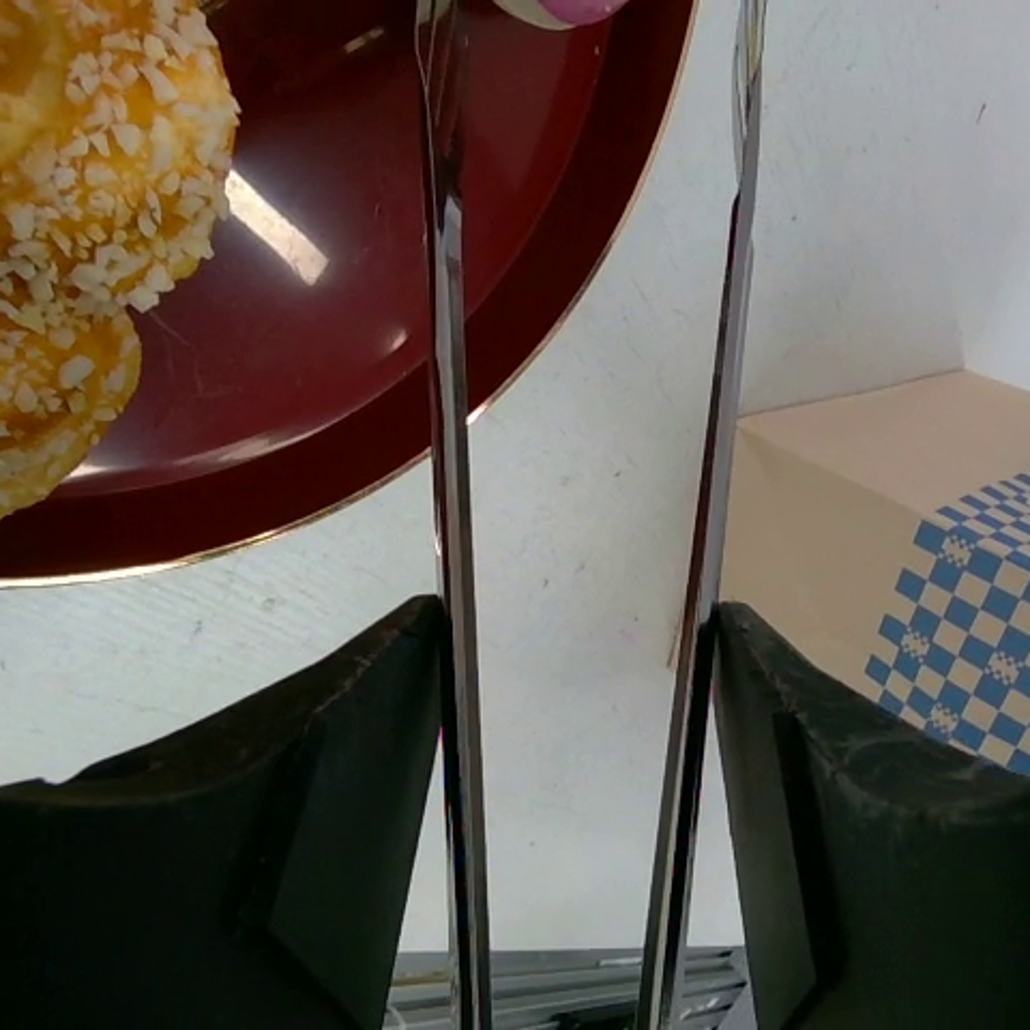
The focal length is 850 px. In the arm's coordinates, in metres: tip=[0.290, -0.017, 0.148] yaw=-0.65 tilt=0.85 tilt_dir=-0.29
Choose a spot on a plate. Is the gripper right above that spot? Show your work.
Plate: at (325, 322)
Going straight down, the gripper lands at: (235, 391)
Offset right in the image ≈ 0.028 m
Offset up in the image ≈ 0.011 m
Image right, in the arm's axes = (cos(yaw), sin(yaw)) = (cos(-0.65), sin(-0.65)) = (0.796, -0.605)
Image up, in the arm's axes = (-sin(yaw), cos(yaw)) = (0.605, 0.796)
Move = offset right × image right + offset up × image up = 0.028 × (0.796, -0.605) + 0.011 × (0.605, 0.796) = (0.029, -0.008) m
Target = tip + move = (0.290, -0.017) + (0.029, -0.008) = (0.319, -0.025) m
Distance to move = √(0.029² + (-0.008)²) = 0.030 m
Lined up (within 0.02 m)? 0.030 ≥ 0.02, so no
